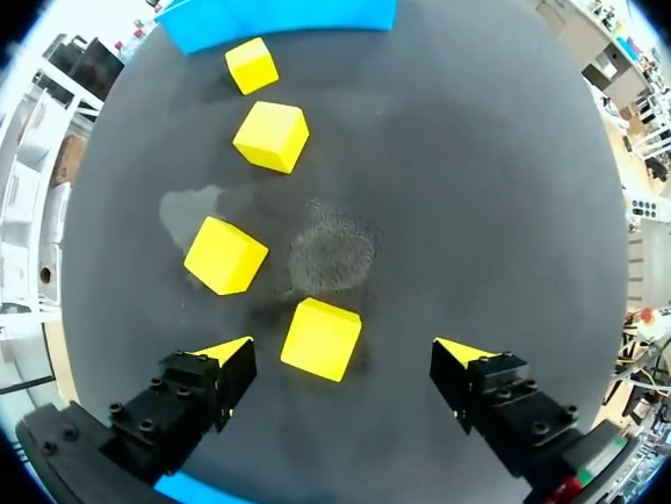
> If I'm looking through this camera, how far away is pixel 460,303? No need to be exact.
Pixel 460,303 sits about 13 centimeters away.
> Compute the depth of the mid-table cube near 320,340 in camera coordinates. No need to be exact.
Maybe 11 centimeters.
> How far away from the viewer does pixel 242,242 sit? No need to be exact.
The depth is 11 centimeters.
> Tell me the distance from the viewpoint to pixel 330,312. No need to be exact.
Somewhere near 11 centimeters.
> How far apart, point to point, are pixel 405,273 and pixel 330,312? No need to be exact.
Around 5 centimeters.
> How far is pixel 406,456 from me, looking through this camera? No need to be exact.
Depth: 12 centimeters.
